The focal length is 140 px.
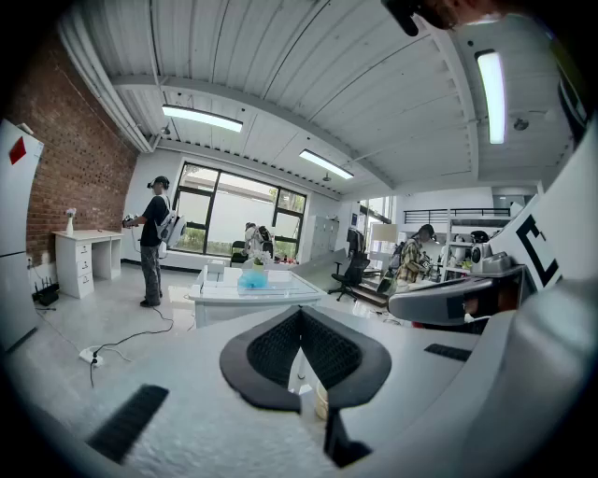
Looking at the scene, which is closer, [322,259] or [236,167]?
[236,167]

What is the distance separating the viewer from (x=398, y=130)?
4.872 feet

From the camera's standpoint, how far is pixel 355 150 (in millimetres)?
2247

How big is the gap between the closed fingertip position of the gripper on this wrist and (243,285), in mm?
782

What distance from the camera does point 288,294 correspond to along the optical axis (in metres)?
0.79

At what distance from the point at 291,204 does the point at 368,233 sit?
11.146 ft

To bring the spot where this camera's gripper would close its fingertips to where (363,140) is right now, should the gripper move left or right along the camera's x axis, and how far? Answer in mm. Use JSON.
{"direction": "right", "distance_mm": 1037}

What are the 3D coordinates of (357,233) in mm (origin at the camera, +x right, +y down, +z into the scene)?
(2030, -56, 4684)

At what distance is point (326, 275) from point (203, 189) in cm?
375.8

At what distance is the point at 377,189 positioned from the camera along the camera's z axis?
3.46m

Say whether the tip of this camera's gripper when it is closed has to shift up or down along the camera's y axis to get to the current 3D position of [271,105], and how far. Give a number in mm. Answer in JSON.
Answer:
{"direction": "up", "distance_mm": 1779}

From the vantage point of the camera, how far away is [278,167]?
3418mm

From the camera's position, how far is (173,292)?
1.71 meters

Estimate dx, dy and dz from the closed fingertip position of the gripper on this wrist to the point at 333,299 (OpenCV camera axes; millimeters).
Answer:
(696, 1257, 2600)

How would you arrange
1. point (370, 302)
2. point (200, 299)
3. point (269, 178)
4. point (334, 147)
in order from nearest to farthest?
point (200, 299), point (334, 147), point (370, 302), point (269, 178)

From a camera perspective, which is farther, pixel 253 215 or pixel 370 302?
pixel 253 215

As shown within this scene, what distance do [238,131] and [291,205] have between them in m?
2.70

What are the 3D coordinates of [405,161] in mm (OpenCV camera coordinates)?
(2010, -1394, 2126)

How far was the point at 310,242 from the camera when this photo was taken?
380.2 cm

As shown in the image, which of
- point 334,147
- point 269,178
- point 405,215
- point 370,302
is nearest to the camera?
point 334,147

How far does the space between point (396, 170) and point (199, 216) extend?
4577 mm

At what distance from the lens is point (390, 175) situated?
2.74 meters

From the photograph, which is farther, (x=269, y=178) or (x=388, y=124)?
(x=269, y=178)

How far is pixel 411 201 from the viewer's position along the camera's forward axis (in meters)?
4.94

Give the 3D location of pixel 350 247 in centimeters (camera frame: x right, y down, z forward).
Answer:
(172.0, 41.0, 449.7)

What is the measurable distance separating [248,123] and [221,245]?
8.980ft

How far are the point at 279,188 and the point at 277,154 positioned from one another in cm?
118.8
